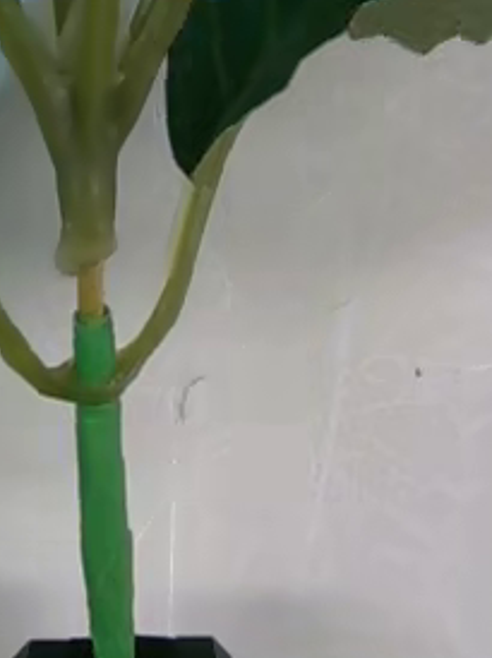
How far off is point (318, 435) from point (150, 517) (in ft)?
0.085

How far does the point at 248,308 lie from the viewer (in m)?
0.128

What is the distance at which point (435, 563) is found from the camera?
0.463ft

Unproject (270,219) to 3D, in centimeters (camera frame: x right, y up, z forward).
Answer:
(0.3, 1.4, 12.5)

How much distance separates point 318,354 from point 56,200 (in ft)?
0.133

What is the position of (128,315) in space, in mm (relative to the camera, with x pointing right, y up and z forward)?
(-16, 2, 127)

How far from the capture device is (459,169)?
125 mm

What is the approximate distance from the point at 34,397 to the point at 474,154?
0.217 feet

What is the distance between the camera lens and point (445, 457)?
137mm

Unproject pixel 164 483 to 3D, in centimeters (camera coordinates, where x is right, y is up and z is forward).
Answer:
(-1.2, -2.1, 13.4)

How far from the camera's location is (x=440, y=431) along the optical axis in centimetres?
13.6

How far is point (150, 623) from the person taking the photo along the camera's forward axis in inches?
5.51

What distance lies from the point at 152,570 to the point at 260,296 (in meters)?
0.042

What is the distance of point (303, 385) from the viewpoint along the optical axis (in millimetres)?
132

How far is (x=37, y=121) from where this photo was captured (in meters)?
0.116

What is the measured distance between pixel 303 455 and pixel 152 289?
0.102 ft

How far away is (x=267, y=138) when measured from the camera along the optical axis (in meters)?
0.122
